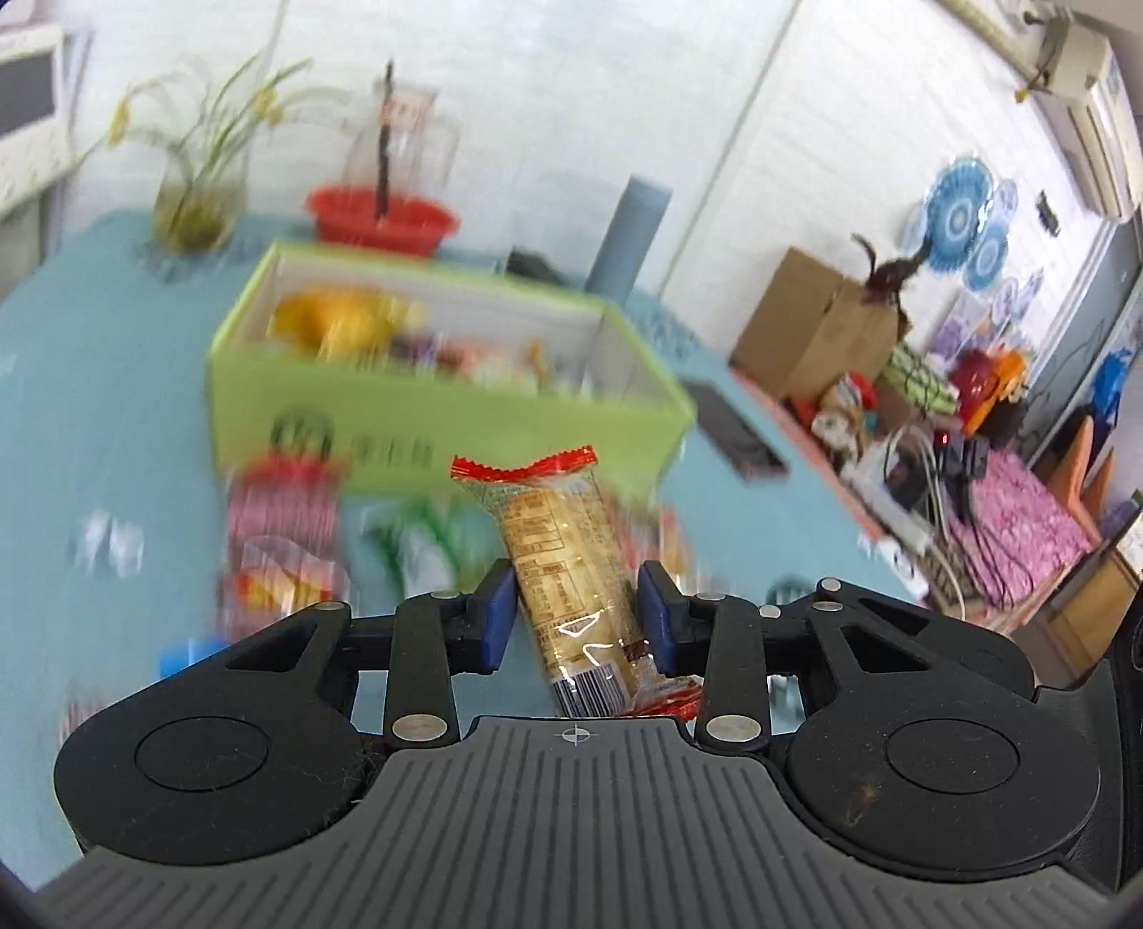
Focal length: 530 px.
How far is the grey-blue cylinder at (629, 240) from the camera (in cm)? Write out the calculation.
Physical span ≈ 5.8 cm
Opposite edges: (607, 231), (649, 249)
Span in pixels = √((649 − 607)² + (249 − 231)²) = 46 px
Depth = focal length × physical span ÷ span in pixels = 530 × 5.8 ÷ 46 = 66.8 cm
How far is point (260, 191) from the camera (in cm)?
55.3
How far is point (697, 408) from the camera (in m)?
0.56
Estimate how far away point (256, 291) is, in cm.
28.2
